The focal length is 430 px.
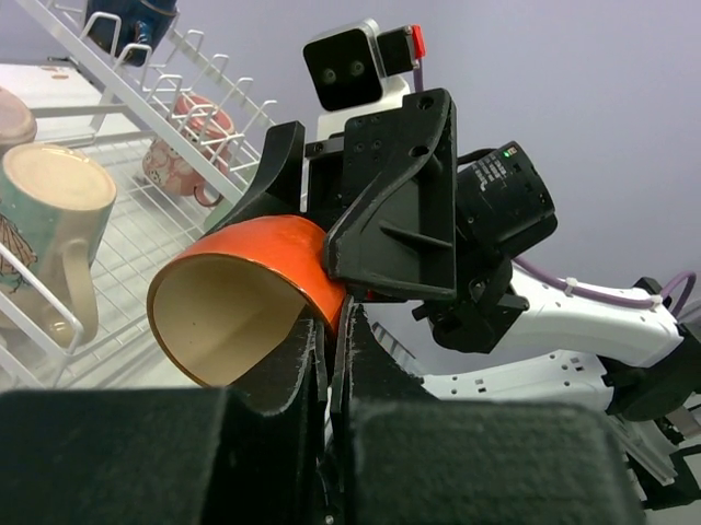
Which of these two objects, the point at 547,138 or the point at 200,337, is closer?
the point at 200,337

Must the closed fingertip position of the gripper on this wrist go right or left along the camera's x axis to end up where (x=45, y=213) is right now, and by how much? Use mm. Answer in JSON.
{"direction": "left", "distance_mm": 211}

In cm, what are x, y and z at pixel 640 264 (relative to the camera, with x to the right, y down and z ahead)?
(42.9, -0.3, 64.1)

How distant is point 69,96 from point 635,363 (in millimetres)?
847

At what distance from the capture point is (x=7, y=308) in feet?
1.02

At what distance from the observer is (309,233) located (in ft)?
0.51

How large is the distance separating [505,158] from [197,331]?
0.716 feet

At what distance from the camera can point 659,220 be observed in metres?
0.61

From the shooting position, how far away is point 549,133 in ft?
2.01

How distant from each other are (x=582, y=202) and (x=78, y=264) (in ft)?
2.09

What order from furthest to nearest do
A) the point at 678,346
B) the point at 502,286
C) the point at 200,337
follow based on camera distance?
the point at 678,346 > the point at 502,286 > the point at 200,337

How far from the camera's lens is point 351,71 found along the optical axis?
0.804ft

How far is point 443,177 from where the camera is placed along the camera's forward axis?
20.2 centimetres

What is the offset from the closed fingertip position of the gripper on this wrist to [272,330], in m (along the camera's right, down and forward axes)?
(-0.019, -0.004, -0.013)

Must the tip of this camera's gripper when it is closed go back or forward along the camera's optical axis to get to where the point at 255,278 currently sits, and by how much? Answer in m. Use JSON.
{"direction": "back", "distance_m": 0.018}

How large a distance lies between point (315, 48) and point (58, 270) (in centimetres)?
25.6

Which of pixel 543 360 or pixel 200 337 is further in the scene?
pixel 543 360

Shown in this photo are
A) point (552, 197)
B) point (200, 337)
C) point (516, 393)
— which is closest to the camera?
point (200, 337)

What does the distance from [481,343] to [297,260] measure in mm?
232

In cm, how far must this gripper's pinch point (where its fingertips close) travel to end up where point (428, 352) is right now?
66.6

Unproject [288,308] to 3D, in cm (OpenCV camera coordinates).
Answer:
(-2.1, 1.4, 13.4)

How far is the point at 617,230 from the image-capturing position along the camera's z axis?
0.63 metres

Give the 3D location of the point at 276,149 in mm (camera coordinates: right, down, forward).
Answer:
(-45, -64, 235)

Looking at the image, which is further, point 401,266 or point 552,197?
point 552,197

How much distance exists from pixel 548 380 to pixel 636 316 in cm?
11.2

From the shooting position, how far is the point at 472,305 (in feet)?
1.01

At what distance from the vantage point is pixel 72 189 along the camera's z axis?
1.033ft
